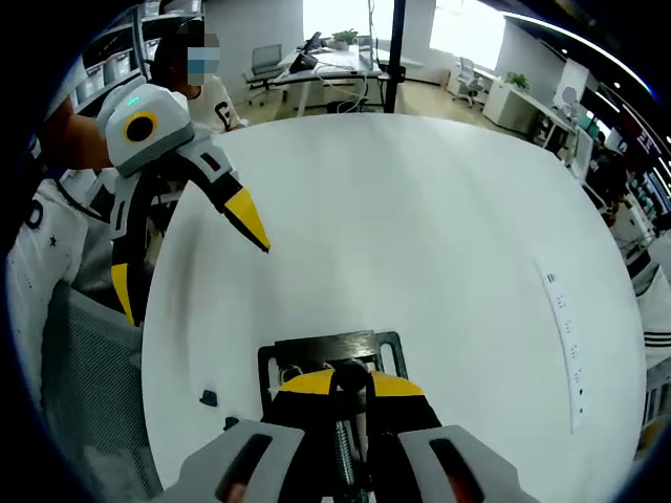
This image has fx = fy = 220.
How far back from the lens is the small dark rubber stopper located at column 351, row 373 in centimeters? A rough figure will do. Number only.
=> 12
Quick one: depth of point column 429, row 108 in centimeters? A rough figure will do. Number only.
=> 215
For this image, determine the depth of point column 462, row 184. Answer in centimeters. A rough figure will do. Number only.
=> 33
